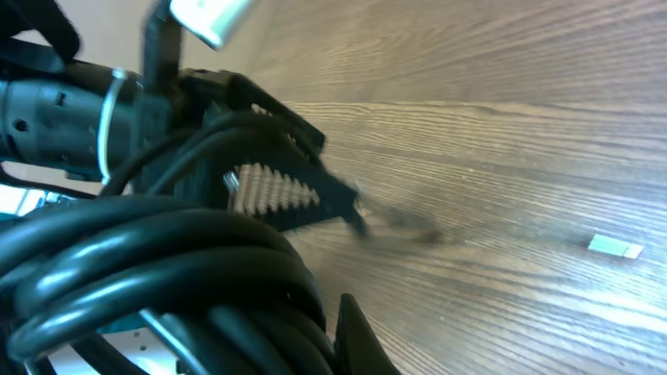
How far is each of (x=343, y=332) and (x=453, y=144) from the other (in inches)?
14.70

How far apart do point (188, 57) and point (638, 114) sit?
0.86m

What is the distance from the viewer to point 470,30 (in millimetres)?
445

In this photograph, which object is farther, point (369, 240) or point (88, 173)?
point (369, 240)

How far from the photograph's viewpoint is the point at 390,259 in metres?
0.41

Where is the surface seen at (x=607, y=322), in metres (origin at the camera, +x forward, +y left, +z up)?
(0.257, -0.212, -0.105)

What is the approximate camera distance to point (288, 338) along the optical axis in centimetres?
6.6

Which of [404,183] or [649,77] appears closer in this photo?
[649,77]

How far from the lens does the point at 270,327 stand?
0.223 feet

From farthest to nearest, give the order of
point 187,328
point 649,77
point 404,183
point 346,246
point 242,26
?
point 242,26 → point 346,246 → point 404,183 → point 649,77 → point 187,328

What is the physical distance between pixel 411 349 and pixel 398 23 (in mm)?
484

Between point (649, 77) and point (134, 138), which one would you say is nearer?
point (134, 138)

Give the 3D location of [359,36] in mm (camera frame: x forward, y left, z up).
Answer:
(622, -53, 275)

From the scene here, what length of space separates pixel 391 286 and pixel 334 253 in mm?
109

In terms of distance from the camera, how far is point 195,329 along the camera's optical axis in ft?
0.21

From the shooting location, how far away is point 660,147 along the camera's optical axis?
270mm

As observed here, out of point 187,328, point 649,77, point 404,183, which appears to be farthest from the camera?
point 404,183

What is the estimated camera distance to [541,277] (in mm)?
296

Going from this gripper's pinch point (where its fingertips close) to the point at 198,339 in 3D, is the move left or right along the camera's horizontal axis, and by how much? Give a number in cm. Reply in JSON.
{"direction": "left", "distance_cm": 2.4}

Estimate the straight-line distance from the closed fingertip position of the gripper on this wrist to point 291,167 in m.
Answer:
0.07

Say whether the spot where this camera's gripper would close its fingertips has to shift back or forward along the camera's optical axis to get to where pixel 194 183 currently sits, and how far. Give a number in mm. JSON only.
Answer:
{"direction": "forward", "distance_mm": 34}

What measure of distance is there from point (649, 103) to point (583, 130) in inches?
1.90

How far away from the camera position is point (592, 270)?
0.27 m

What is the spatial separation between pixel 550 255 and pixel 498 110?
16.7 centimetres

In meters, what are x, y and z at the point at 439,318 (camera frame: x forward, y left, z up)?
(0.346, -0.112, -0.136)

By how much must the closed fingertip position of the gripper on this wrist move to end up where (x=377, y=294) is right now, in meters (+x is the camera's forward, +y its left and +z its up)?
(0.313, -0.057, -0.096)

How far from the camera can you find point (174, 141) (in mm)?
140
